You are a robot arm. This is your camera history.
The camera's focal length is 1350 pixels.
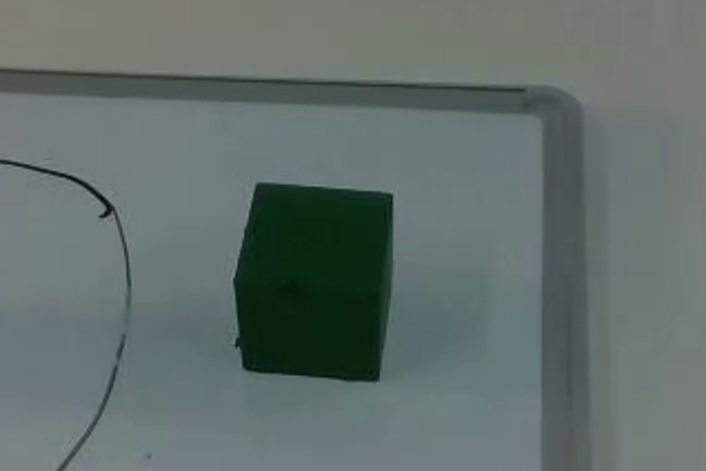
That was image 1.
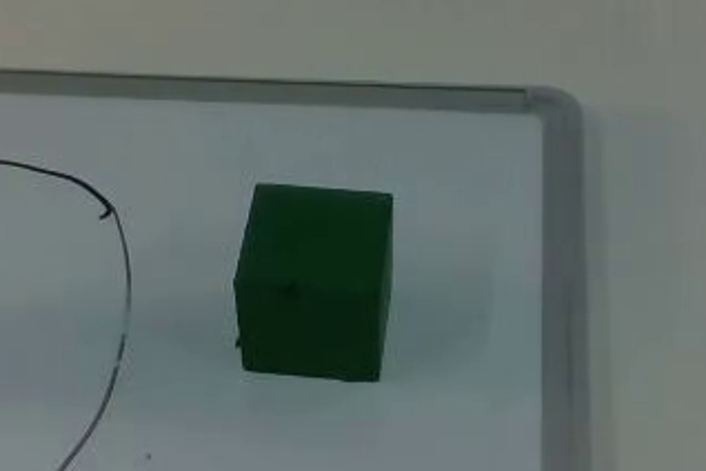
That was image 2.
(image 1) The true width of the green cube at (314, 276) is 5 centimeters.
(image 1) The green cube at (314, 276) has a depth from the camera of 45 centimeters.
